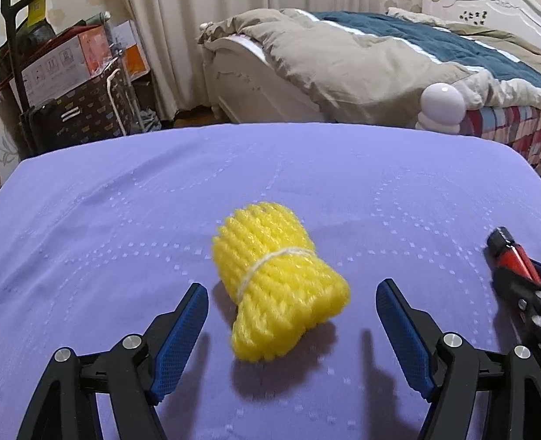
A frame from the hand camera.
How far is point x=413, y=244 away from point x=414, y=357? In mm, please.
~100 mm
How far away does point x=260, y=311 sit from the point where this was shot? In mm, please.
~93 mm
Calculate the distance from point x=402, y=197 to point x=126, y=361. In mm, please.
~193 mm
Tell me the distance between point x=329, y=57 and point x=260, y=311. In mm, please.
~445 mm
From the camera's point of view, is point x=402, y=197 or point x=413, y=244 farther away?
Point x=402, y=197
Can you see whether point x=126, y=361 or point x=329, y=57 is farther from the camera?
Point x=329, y=57
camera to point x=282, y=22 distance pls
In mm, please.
~639 mm
